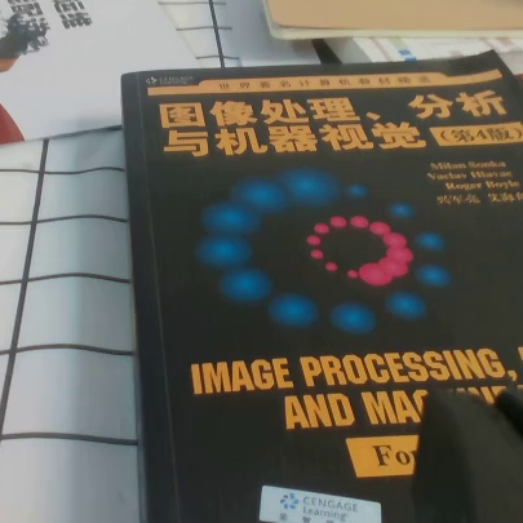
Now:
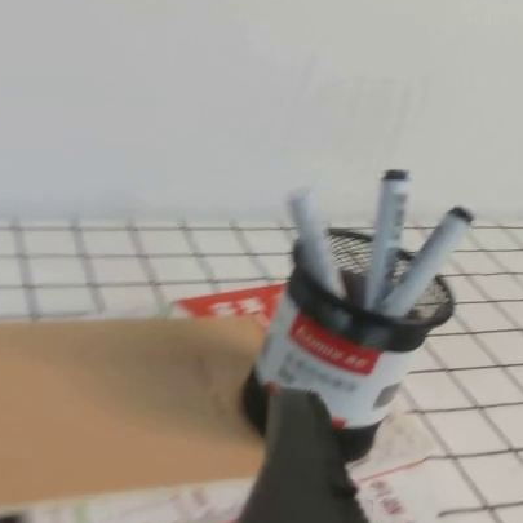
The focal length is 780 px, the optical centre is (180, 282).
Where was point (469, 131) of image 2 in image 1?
out of view
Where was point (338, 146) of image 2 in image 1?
out of view
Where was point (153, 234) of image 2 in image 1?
out of view
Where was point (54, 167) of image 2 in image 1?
out of view
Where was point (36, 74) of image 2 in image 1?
out of view
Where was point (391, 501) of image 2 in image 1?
out of view
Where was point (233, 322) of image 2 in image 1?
out of view
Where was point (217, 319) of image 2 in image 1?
out of view
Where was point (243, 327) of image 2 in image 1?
out of view
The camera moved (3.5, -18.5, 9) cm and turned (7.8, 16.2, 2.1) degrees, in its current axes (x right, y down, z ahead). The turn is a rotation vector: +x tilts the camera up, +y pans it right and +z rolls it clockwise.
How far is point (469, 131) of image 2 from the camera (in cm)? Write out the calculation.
In image 1: out of view, so can't triangulate
Depth by eye ≈ 71.4 cm
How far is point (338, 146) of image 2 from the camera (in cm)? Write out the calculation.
In image 1: out of view, so can't triangulate
Depth by eye ≈ 68.2 cm
